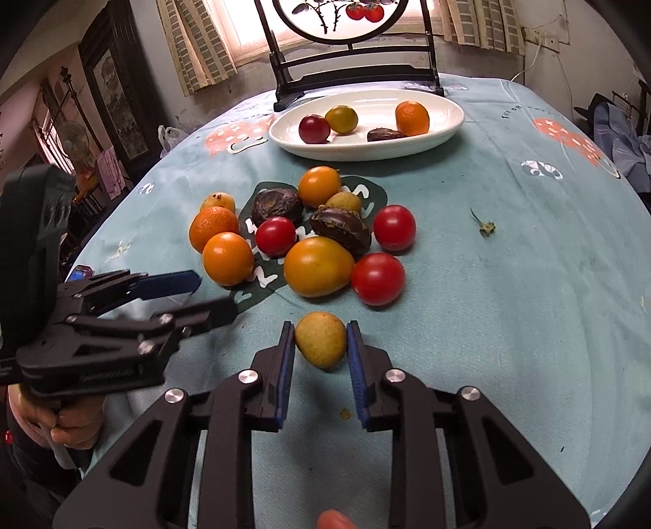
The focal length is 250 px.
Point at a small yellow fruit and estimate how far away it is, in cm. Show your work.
Pixel: (320, 340)
Opposite edges: (320, 311), (320, 369)
Span in the image = 369 - 311 = 58 px
Physical span ≈ 2.8 cm
Depth = focal length * physical span / span in the image = 250 * 2.8 / 58 = 12.1 cm
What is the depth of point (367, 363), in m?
0.09
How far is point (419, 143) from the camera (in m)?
0.20
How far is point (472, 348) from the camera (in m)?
0.11
